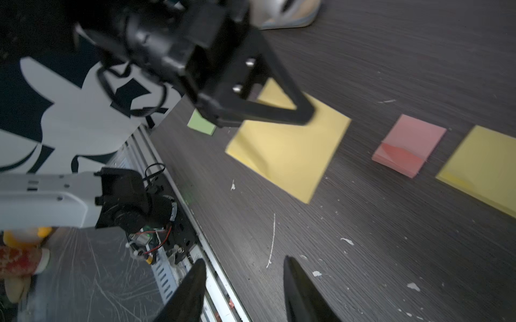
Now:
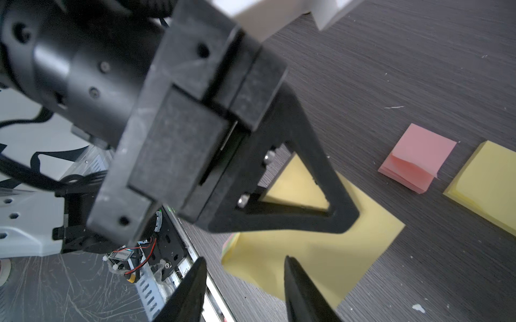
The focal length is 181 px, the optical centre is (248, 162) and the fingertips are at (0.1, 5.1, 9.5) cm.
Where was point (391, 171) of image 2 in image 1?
[383, 158]
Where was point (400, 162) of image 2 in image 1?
[391, 149]
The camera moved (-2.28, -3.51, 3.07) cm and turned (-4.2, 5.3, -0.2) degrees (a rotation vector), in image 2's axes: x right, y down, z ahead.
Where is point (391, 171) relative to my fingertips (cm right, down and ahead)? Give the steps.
Match in image 1: (383, 158)
Lens distortion: small
With the camera's turn undone = (383, 158) rotated by (4.2, -5.3, 0.2) degrees = (359, 146)
Parallax in x = 359 - 391 = -32 px
Pixels from centre = 359 - 248 = 111 px
Depth = (focal length · move right - pixels from centre · move ahead) / parallax = (181 · (-2.28) - 111 · 3.07) / (-32) = (-412.68 - 340.77) / (-32) = -753.45 / (-32) = 23.5 cm
Right of the camera ≈ 18.6 cm
Down from the camera ≈ 1.0 cm
Offset = (right, down, depth) - fingertips = (18.6, 1.0, 23.5) - (0.1, 5.1, 9.5) = (18.5, -4.1, 14.0) cm
Would the fingertips close on that exact spot? no
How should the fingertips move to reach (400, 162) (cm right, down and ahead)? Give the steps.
Match in image 1: (391, 149)
Lens distortion: small
With the camera's turn undone = (391, 149) rotated by (4.2, -5.3, 0.2) degrees = (367, 137)
Parallax in x = 367 - 400 = -33 px
Pixels from centre = 367 - 248 = 119 px
Depth = (focal length · move right - pixels from centre · move ahead) / parallax = (181 · (-2.28) - 119 · 3.07) / (-33) = (-412.68 - 365.33) / (-33) = -778.01 / (-33) = 23.6 cm
Right of the camera = (x - centre x) · depth / focal length = (400 - 248) · 23.6 / 181 = 19.8 cm
Down from the camera = (y - centre y) · depth / focal length = (162 - 162) · 23.6 / 181 = 0.0 cm
Offset = (right, down, depth) - fingertips = (19.8, 0.0, 23.6) - (0.1, 5.1, 9.5) = (19.7, -5.1, 14.1) cm
Would the fingertips close on that exact spot? no
